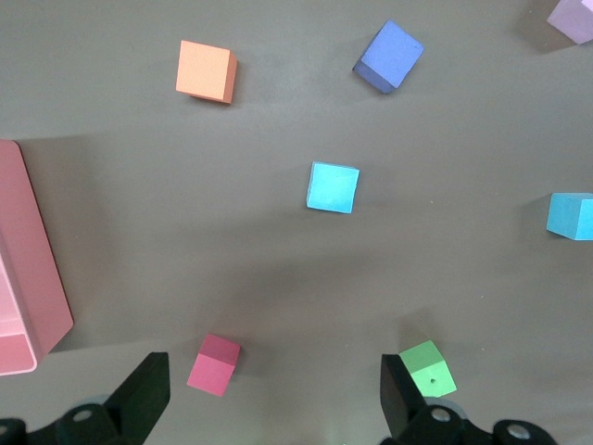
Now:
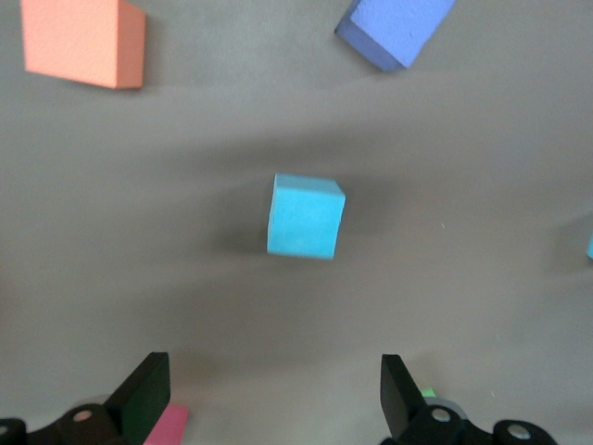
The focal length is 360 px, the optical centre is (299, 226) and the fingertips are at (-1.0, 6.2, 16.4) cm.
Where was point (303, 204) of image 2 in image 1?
[331, 174]
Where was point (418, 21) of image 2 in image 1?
[402, 61]
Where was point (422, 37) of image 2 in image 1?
[405, 70]
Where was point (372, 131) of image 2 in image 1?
[378, 132]
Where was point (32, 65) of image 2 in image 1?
[180, 87]
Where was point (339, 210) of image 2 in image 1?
[355, 179]
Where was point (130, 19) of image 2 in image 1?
[232, 62]
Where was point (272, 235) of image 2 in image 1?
[311, 195]
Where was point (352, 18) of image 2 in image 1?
[362, 59]
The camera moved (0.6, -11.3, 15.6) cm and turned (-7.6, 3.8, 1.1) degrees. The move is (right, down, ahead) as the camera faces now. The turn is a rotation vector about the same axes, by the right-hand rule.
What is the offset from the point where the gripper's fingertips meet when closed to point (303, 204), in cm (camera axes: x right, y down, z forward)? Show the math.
In image 1: (331, 174)
Lens distortion: small
With the camera's turn undone = (331, 174) rotated by (7.6, -3.8, -1.1) degrees = (306, 124)
Parallax in y = 124 - 204 = -80 px
Pixels from centre = 124 - 226 = -102 px
Depth = (focal length * move down - pixels from centre * move ahead) / parallax = (360 * (-11.3) - (-102) * 15.6) / (-80) = (-4068 - (-1591.2)) / (-80) = -2476.8 / (-80) = 31.0 cm
Right of the camera = (x - centre x) * depth / focal length = (303 - 299) * 31.0 / 360 = 0.3 cm
Down from the camera = (y - centre y) * depth / focal length = (204 - 226) * 31.0 / 360 = -1.9 cm
From the fingertips = (right, down, depth) - fingertips = (0.3, -1.9, 31.0) - (-1.0, 6.2, 16.4) = (1.3, -8.1, 14.6) cm
Between the fingers? no
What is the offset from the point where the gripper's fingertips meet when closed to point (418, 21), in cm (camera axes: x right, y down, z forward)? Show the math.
In image 1: (402, 61)
Lens distortion: small
With the camera's turn undone = (402, 61) rotated by (7.6, -3.8, -1.1) degrees = (379, 1)
Parallax in x = 379 - 418 = -39 px
Pixels from centre = 379 - 299 = 80 px
Depth = (focal length * move right - pixels from centre * move ahead) / parallax = (360 * 0.6 - 80 * 15.6) / (-39) = (216 - 1248) / (-39) = -1032 / (-39) = 26.5 cm
Right of the camera ~ 8.8 cm
Down from the camera ~ -15.3 cm
From the fingertips = (right, down, depth) - fingertips = (8.8, -15.3, 26.5) - (-1.0, 6.2, 16.4) = (9.8, -21.5, 10.1) cm
Between the fingers? no
